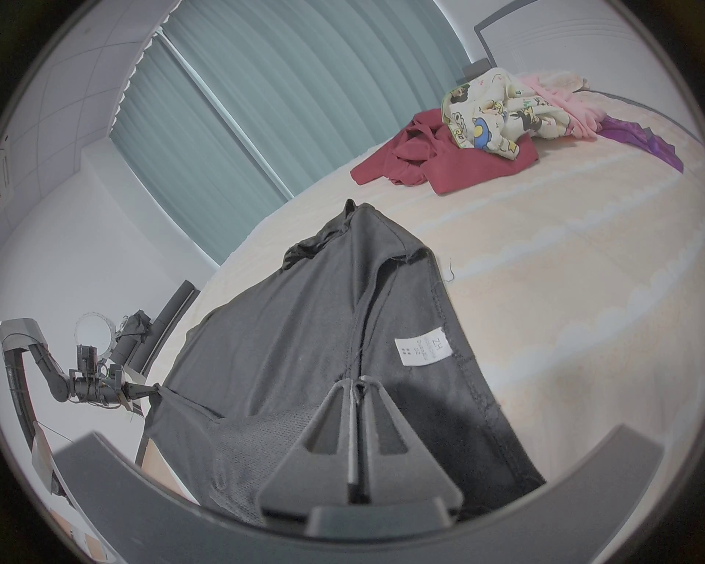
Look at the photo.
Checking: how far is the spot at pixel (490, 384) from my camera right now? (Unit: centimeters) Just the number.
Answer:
7.6
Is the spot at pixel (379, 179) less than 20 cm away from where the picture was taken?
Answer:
no
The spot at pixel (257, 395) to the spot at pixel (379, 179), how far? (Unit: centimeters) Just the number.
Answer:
45.2
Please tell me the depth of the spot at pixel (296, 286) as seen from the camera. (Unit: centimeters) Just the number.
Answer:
24.4
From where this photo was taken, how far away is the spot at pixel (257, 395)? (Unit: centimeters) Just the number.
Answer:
14.7
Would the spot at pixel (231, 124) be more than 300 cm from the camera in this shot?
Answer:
no
